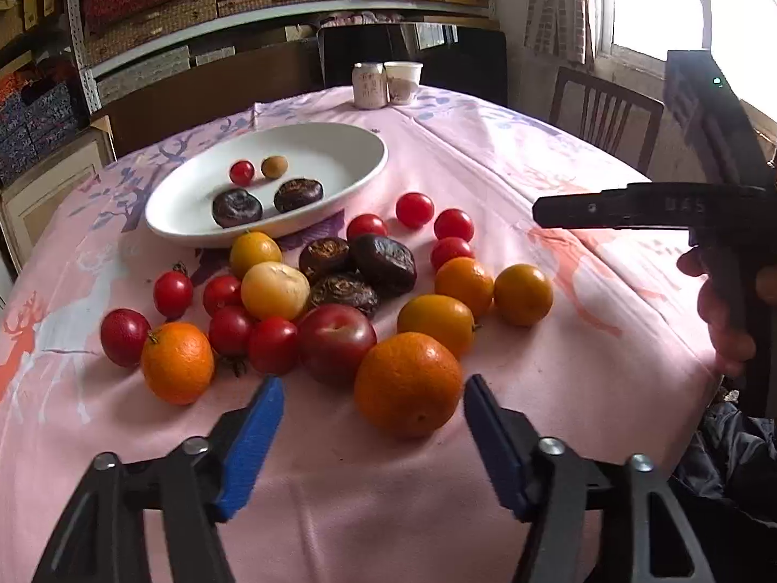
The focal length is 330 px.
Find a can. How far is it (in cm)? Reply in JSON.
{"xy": [369, 75], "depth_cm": 51.3}
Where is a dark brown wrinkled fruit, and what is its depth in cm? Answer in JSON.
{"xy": [384, 262], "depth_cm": 20.1}
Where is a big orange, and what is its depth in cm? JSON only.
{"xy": [408, 386], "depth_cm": 12.3}
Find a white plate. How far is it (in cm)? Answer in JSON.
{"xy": [339, 155], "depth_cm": 36.0}
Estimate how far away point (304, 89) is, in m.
1.136
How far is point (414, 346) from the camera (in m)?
0.133
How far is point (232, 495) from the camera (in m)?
0.062
